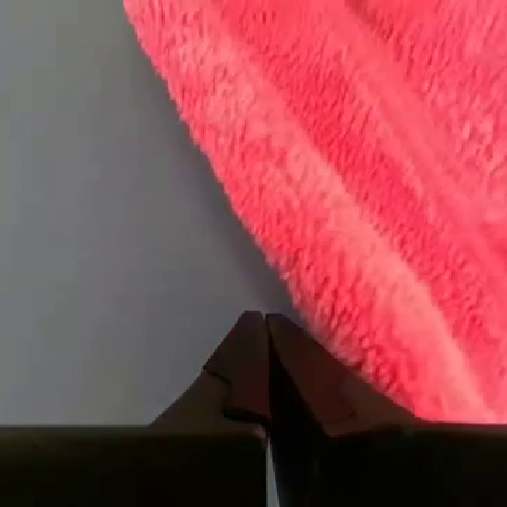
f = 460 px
Estimate the distance from the fingertips to the bright pink terry towel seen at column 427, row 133.
=> 2.8 inches
